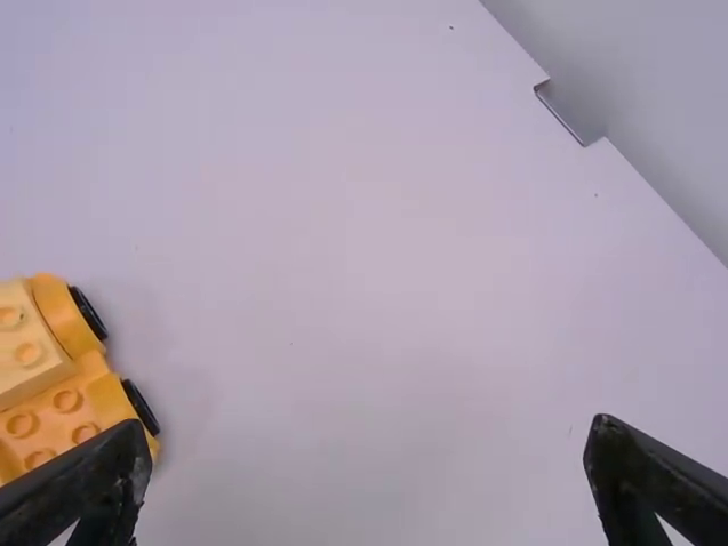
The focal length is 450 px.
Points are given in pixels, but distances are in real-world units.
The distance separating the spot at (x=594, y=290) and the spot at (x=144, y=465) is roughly 28.3 cm.
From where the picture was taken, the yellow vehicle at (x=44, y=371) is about 16.1 cm away.
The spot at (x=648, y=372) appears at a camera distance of 27.8 cm.
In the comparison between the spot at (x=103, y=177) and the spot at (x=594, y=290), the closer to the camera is the spot at (x=103, y=177).
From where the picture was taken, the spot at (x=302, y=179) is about 26.8 cm away.
